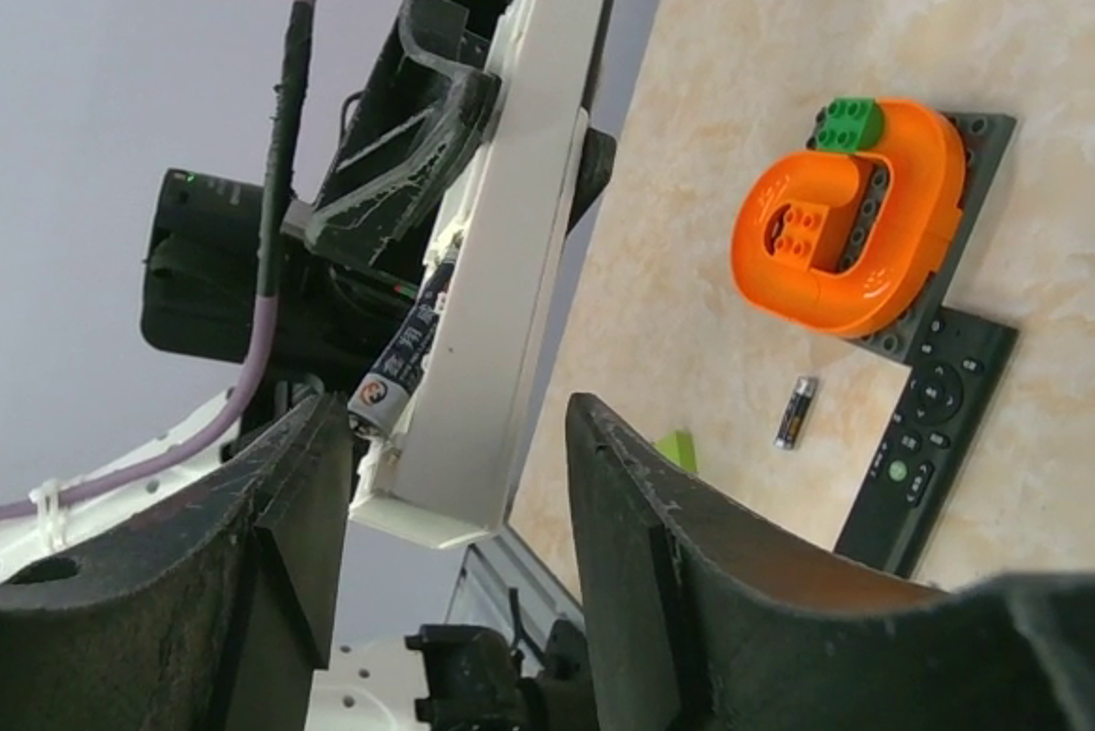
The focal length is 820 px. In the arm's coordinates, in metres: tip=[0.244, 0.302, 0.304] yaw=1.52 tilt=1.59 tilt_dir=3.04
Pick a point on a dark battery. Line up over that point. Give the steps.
Dark battery: at (400, 357)
Where the gripper would land: (453, 408)
Error right in the image: about -0.006 m
Error up in the image: about 0.013 m
Image right, in the arm's axes = (cos(yaw), sin(yaw)) = (cos(1.52), sin(1.52)) = (0.051, 0.999)
Image up, in the arm's axes = (-sin(yaw), cos(yaw)) = (-0.999, 0.051)
Move = error right * image right + error up * image up = -0.006 * (0.051, 0.999) + 0.013 * (-0.999, 0.051) = (-0.013, -0.005) m
Goal = tip + move = (0.244, 0.302) + (-0.013, -0.005) = (0.231, 0.297) m
Length of the move = sqrt((-0.013)^2 + (-0.005)^2) = 0.014 m
Lined up already (within 0.02 m)? 0.014 < 0.02, so yes
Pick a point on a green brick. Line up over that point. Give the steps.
Green brick: at (849, 123)
Where the gripper would land: (453, 408)
Error right in the image: about -0.031 m (measured parallel to the ground, though from here the point appears right of the landing spot)
Error up in the image: about 0.285 m
Image right, in the arm's axes = (cos(yaw), sin(yaw)) = (cos(1.52), sin(1.52)) = (0.051, 0.999)
Image up, in the arm's axes = (-sin(yaw), cos(yaw)) = (-0.999, 0.051)
Move = error right * image right + error up * image up = -0.031 * (0.051, 0.999) + 0.285 * (-0.999, 0.051) = (-0.286, -0.016) m
Goal = tip + move = (0.244, 0.302) + (-0.286, -0.016) = (-0.042, 0.286) m
Length of the move = sqrt((-0.286)^2 + (-0.016)^2) = 0.286 m
Lined up already (within 0.02 m)? 0.286 >= 0.02, so no
